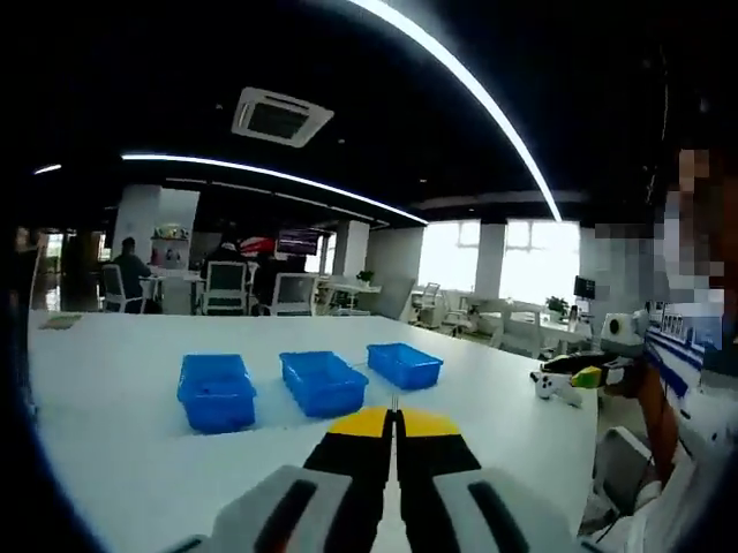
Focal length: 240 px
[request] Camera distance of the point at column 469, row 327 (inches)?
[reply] 173.7 inches or so.
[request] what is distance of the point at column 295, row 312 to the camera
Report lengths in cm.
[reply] Close to 235.4 centimetres.
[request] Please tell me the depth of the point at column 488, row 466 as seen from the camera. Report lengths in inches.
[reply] 10.1 inches from the camera.
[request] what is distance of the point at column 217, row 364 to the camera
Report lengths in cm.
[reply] Close to 37.7 centimetres.
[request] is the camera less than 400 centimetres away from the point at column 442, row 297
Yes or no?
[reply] No
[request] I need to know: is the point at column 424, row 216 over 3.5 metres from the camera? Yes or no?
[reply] Yes
